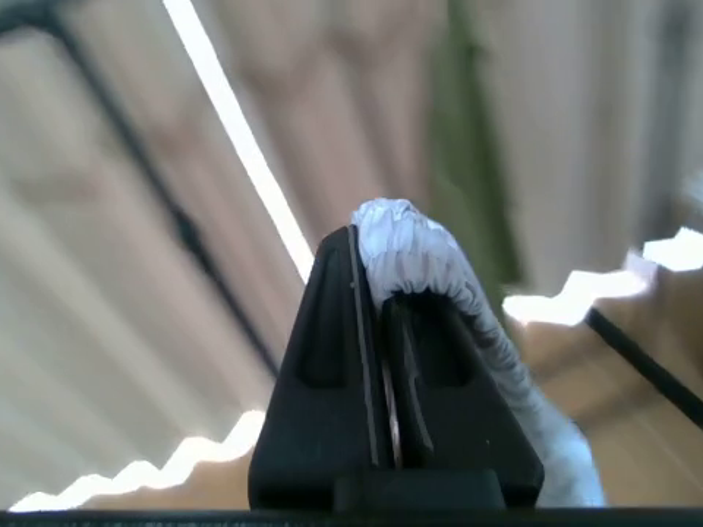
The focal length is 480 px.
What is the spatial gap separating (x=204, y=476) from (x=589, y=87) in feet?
4.353

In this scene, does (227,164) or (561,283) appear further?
(561,283)

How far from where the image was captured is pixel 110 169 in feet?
2.532

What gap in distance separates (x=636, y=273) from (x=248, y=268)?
1.014m

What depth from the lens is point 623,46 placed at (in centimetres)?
91.7

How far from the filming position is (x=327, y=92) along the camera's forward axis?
812 mm

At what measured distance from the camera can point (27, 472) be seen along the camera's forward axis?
1.206 metres

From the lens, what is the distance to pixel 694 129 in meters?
1.088

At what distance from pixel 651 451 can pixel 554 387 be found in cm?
22.1

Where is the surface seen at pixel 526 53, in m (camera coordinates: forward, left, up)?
(0.869, -0.313, 0.379)

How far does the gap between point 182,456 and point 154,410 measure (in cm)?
22.4

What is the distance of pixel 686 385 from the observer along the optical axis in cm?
105.4

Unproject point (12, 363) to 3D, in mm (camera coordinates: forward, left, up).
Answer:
(981, 726, -215)

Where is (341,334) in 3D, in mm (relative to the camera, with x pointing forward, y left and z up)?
(96, 2, -14)

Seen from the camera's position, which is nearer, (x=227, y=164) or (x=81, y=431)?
(x=227, y=164)

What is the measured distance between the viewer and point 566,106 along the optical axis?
0.957 metres

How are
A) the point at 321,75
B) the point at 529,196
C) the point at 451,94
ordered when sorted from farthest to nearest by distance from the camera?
1. the point at 529,196
2. the point at 321,75
3. the point at 451,94

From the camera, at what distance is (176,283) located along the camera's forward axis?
3.130 feet

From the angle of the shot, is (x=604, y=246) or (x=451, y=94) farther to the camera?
(x=604, y=246)

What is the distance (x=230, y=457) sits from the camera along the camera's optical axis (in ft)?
4.335

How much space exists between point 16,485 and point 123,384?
49.4 cm

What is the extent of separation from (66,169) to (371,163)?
0.534m

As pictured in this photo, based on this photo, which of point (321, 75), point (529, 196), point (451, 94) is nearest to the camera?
point (451, 94)
